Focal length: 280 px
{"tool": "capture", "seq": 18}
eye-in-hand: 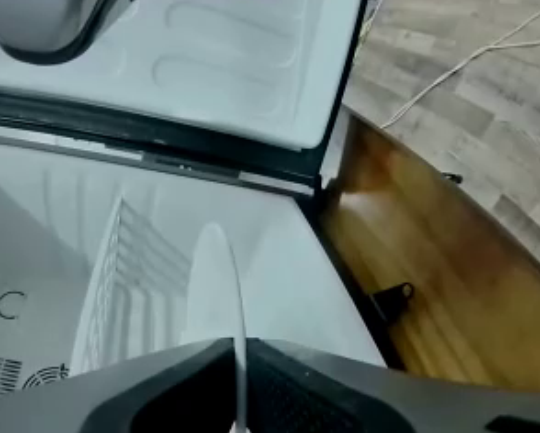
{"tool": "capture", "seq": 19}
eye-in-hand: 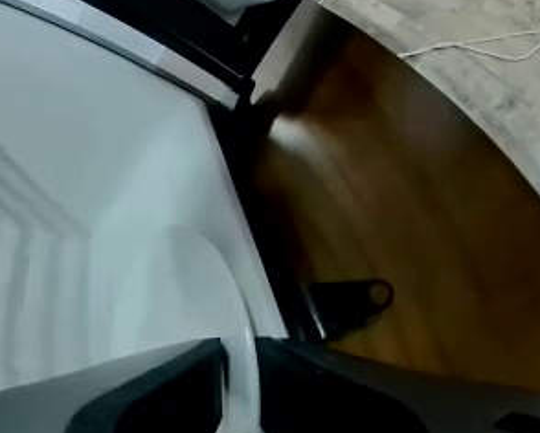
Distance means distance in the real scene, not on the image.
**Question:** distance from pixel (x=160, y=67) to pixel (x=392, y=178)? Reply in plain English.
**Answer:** ~0.195 m

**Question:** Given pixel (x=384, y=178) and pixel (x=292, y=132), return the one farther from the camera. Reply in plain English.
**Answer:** Pixel (x=292, y=132), I'd say.

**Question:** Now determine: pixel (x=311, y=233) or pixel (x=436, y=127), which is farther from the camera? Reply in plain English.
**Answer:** Pixel (x=311, y=233) is further.

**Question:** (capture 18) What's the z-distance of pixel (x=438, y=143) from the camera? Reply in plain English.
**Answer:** That's 1.234 m.

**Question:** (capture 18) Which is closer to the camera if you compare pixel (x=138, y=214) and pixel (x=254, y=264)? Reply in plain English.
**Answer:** Looks like pixel (x=138, y=214).

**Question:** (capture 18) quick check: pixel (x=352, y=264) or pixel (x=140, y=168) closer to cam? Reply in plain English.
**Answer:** I'd say pixel (x=140, y=168).

